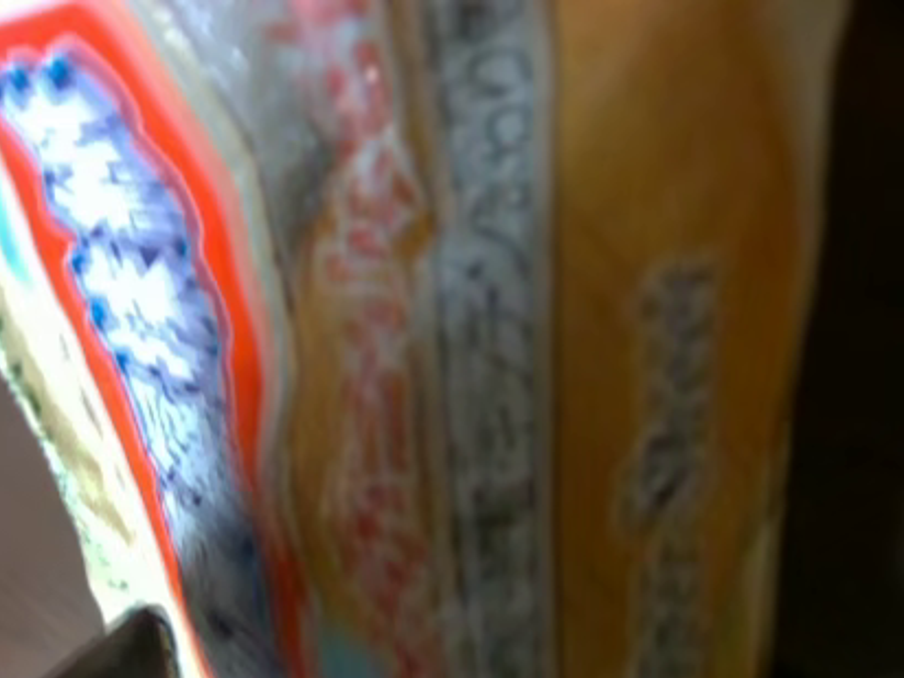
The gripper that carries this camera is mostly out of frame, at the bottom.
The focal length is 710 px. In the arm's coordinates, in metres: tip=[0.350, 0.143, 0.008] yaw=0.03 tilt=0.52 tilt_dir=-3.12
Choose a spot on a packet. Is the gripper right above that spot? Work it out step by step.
Packet: at (376, 249)
Spot straight below the gripper: (450, 569)
Gap right in the image ≈ 0.007 m, after correcting for the viewing angle (in raw pixels, the point is left of the landing spot)
Gap up in the image ≈ 0.057 m
Image right, in the arm's axes = (cos(yaw), sin(yaw)) = (cos(0.03), sin(0.03)) = (1.000, 0.030)
Image up, in the arm's axes = (-sin(yaw), cos(yaw)) = (-0.030, 1.000)
Move = gap right × image right + gap up × image up = 0.007 × (1.000, 0.030) + 0.057 × (-0.030, 1.000) = (0.005, 0.057) m
Target = tip + move = (0.350, 0.143) + (0.005, 0.057) = (0.355, 0.200) m
Distance to move = √(0.005² + 0.057²) = 0.057 m
Lined up (within 0.02 m)? 0.057 ≥ 0.02, so no
